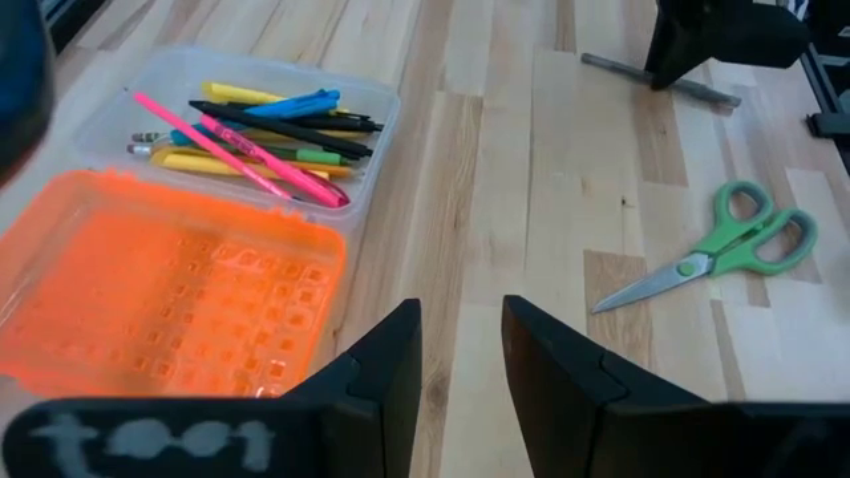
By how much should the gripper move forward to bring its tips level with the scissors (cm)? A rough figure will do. 20 cm
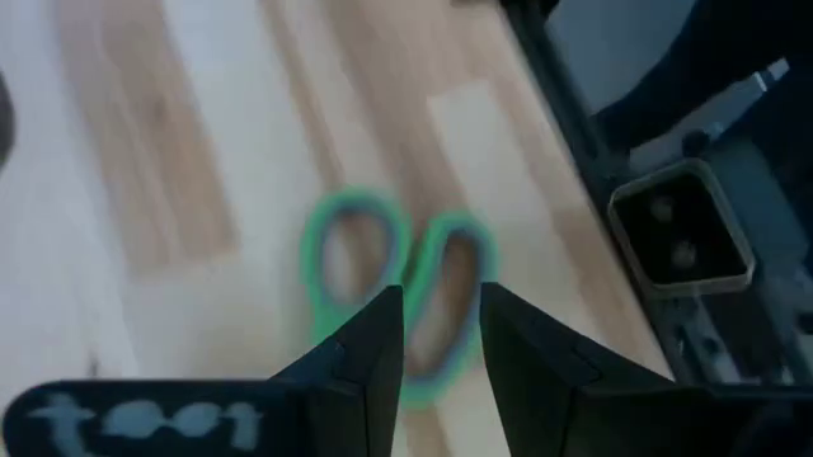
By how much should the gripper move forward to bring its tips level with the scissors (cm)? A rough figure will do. 5 cm
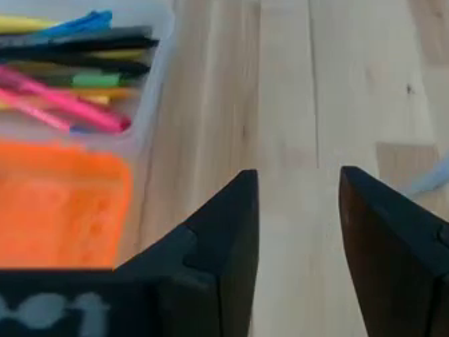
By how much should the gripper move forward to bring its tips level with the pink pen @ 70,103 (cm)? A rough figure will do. 19 cm
